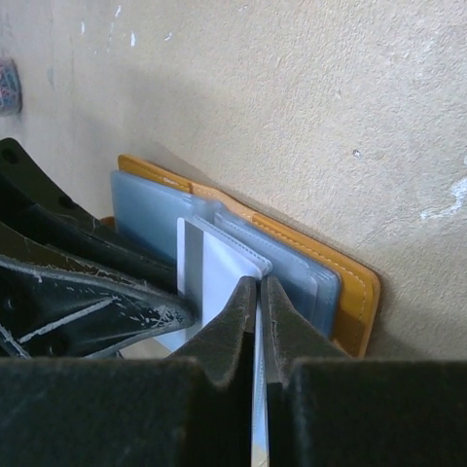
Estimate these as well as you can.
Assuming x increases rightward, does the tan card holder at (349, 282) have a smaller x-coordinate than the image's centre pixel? no
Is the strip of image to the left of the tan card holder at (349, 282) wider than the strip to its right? yes
